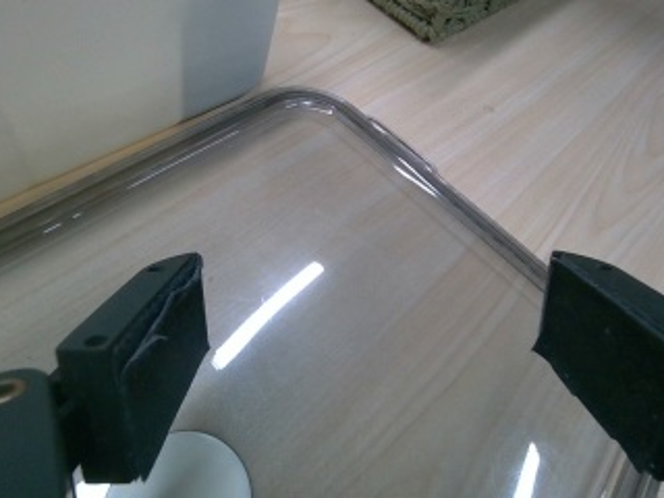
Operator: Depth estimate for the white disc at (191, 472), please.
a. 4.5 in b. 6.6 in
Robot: a
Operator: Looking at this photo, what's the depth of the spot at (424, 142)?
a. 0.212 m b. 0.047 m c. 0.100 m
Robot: a
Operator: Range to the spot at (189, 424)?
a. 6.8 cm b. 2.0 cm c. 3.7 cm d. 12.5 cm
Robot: d
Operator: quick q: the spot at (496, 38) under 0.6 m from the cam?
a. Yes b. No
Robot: a
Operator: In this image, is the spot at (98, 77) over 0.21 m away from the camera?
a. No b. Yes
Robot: a
